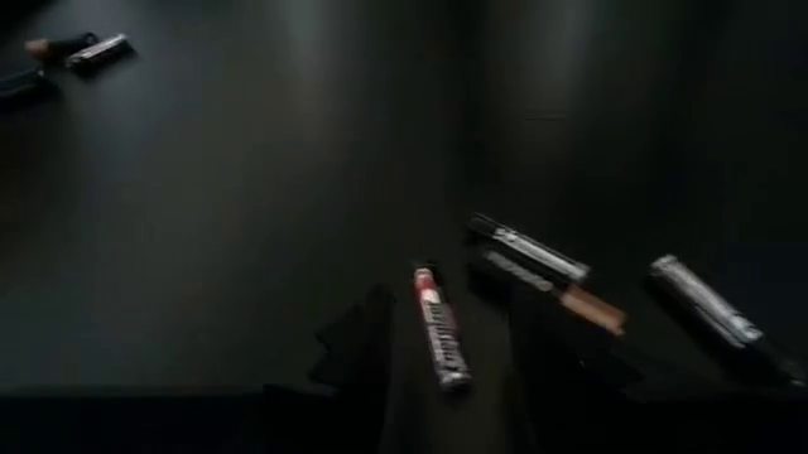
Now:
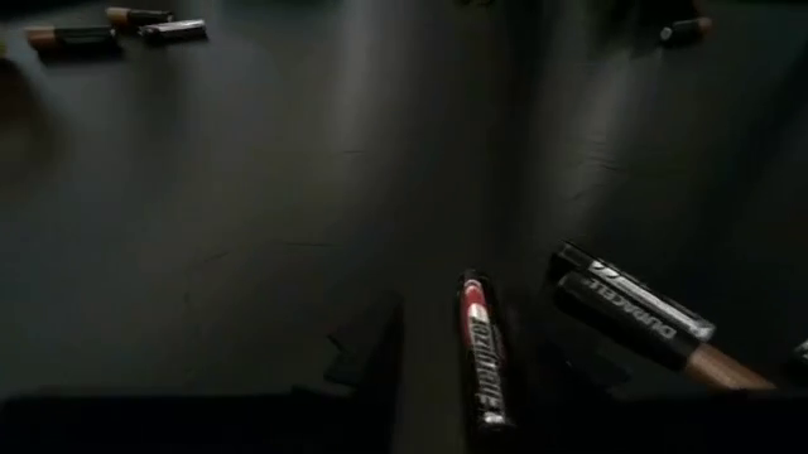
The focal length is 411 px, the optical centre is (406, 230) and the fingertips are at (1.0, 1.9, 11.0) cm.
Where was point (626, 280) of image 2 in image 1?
[523, 241]
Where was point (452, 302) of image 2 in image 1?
[409, 288]
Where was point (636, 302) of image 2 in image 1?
[528, 260]
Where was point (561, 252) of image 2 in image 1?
[470, 225]
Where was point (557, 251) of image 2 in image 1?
[468, 224]
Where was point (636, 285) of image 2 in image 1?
[531, 244]
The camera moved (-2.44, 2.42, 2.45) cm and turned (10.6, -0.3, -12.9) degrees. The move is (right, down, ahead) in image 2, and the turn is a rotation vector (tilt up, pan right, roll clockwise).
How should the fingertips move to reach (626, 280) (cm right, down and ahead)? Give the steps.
Match in image 1: (523, 241)
Lens distortion: small
Without the rotation = (523, 241) rotated by (-10.6, 0.3, 12.9) degrees = (514, 345)
Parallax in x = 514 − 626 = -112 px
Pixels from centre = 514 − 406 = 108 px
Depth = (focal length × move right − pixels from centre × move ahead) / parallax = (411 × (-2.44) − 108 × 2.45) / (-112) = (-1002.84 − 264.6) / (-112) = -1267.44 / (-112) = 11.3 cm
Right of the camera = (x − centre x) × depth / focal length = (626 − 406) × 11.3 / 411 = 6.0 cm
Down from the camera = (y − centre y) × depth / focal length = (280 − 230) × 11.3 / 411 = 1.4 cm
Offset = (right, down, depth) − fingertips = (6.0, 1.4, 11.3) − (1.0, 1.9, 11.0) = (5.0, -0.5, 0.3) cm
Would closing now pinch that exact spot? no
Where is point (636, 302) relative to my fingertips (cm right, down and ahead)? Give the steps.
Match in image 1: (528, 260)
Lens distortion: small
Without the rotation = (528, 260) rotated by (-10.6, 0.3, 12.9) degrees = (516, 366)
Parallax in x = 516 − 636 = -120 px
Pixels from centre = 516 − 406 = 110 px
Depth = (focal length × move right − pixels from centre × move ahead) / parallax = (411 × (-2.44) − 110 × 2.45) / (-120) = (-1002.84 − 269.5) / (-120) = -1272.34 / (-120) = 10.6 cm
Right of the camera = (x − centre x) × depth / focal length = (636 − 406) × 10.6 / 411 = 5.9 cm
Down from the camera = (y − centre y) × depth / focal length = (302 − 230) × 10.6 / 411 = 1.9 cm
Offset = (right, down, depth) − fingertips = (5.9, 1.9, 10.6) − (1.0, 1.9, 11.0) = (4.9, 0.0, -0.4) cm
Would closing now pinch that exact spot? maybe
